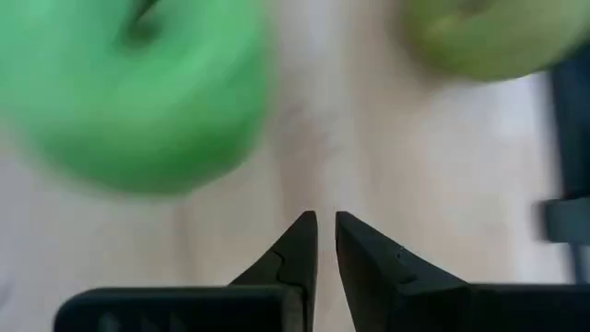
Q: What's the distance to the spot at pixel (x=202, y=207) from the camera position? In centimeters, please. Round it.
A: 14 centimeters
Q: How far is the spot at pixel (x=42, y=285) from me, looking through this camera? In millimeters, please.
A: 116 millimeters
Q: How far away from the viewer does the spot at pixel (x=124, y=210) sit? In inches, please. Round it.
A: 5 inches
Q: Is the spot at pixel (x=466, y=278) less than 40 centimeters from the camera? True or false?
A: true
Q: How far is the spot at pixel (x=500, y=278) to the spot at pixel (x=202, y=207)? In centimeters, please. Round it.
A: 18 centimeters
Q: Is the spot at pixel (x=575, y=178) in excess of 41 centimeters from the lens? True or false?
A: false
